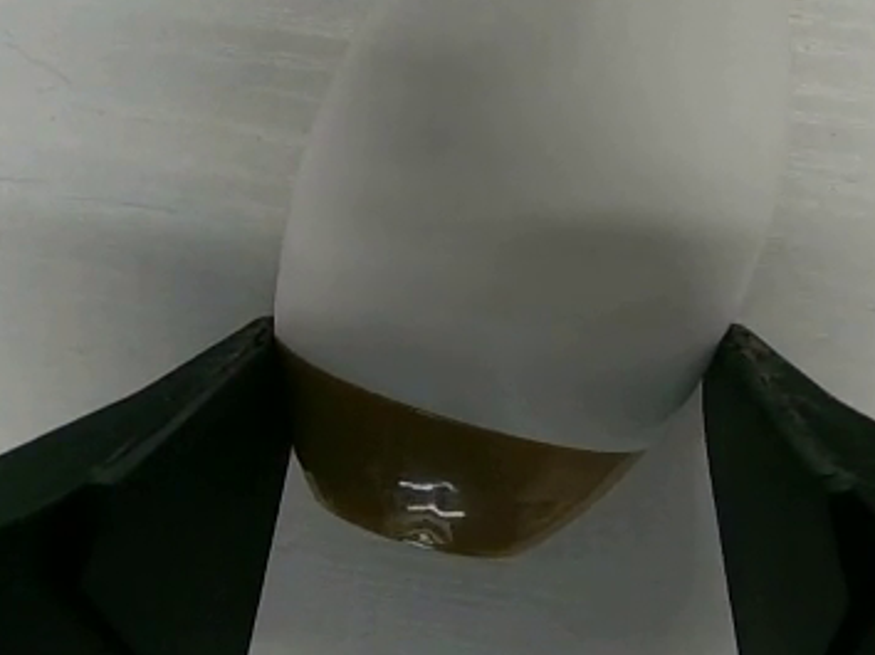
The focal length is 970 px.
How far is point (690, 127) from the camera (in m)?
0.137
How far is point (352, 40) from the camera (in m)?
0.135
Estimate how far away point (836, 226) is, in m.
0.146
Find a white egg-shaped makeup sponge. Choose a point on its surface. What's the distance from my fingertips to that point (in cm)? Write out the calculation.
Where the fingertips would meet: at (497, 343), depth: about 14.9 cm
White egg-shaped makeup sponge: at (537, 186), depth: about 13.6 cm
Forward = object depth - fingertip depth = 13.6 - 14.9 = -1.3 cm
Right of the fingertips: about 0.6 cm
Down from the fingertips: about -2.3 cm
Straight-line distance = sqrt(forward^2 + right^2 + down^2) = sqrt((-1.3)^2 + 0.6^2 + (-2.3)^2) = 2.7 cm
